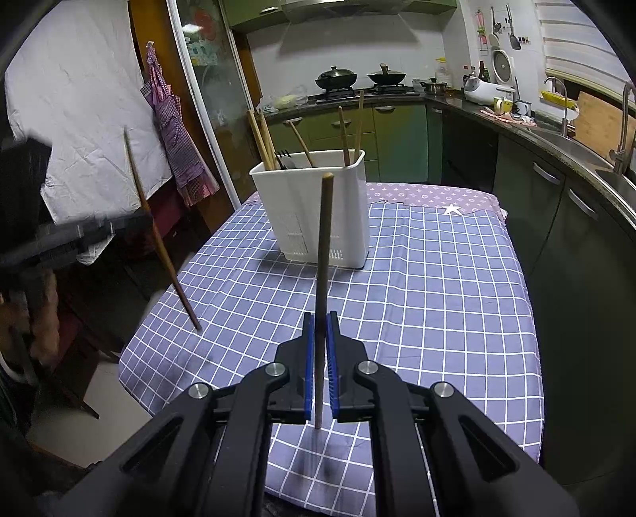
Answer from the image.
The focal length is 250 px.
Is the spot at (374, 347) less than 50 centimetres out from the lens? Answer: Yes
Is the spot at (297, 435) less than 40 centimetres out from the lens? Answer: Yes
Is the spot at (484, 258) less than 80 centimetres out from the lens? Answer: Yes
Is the spot at (416, 287) less than 70 centimetres out from the lens? Answer: Yes
Is the spot at (337, 382) less than 20 centimetres out from the lens? Answer: Yes
Is the spot at (450, 255) less than 20 centimetres out from the lens? Answer: No
